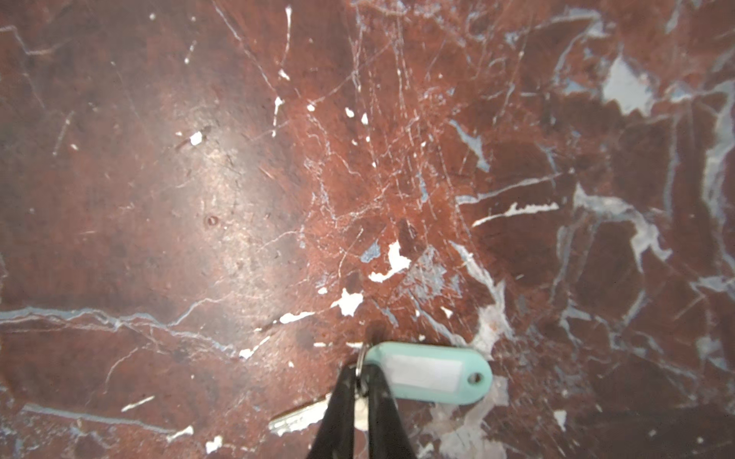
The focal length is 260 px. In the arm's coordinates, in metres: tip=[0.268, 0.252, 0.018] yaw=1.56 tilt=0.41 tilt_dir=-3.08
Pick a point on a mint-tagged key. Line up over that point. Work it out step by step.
Mint-tagged key: at (430, 373)
Going straight down, the gripper lands at: (355, 363)
Offset right in the image ≈ 0.029 m
Offset up in the image ≈ -0.001 m
Image right, in the arm's axes = (cos(yaw), sin(yaw)) = (cos(1.56), sin(1.56)) = (0.011, 1.000)
Image up, in the arm's axes = (-sin(yaw), cos(yaw)) = (-1.000, 0.011)
Move = offset right * image right + offset up * image up = 0.029 * (0.011, 1.000) + (-0.001) * (-1.000, 0.011) = (0.001, 0.029) m
Goal = tip + move = (0.268, 0.252) + (0.001, 0.029) = (0.269, 0.281) m
Distance to move = sqrt(0.001^2 + 0.029^2) = 0.029 m
Lined up to begin with (within 0.02 m)? 0.029 >= 0.02, so no
